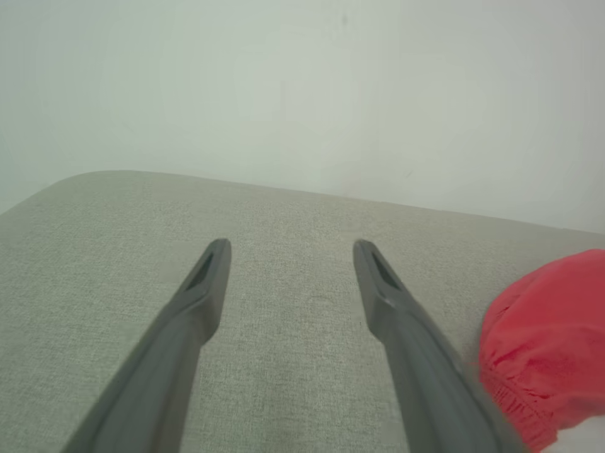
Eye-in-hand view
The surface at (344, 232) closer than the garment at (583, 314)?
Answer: no
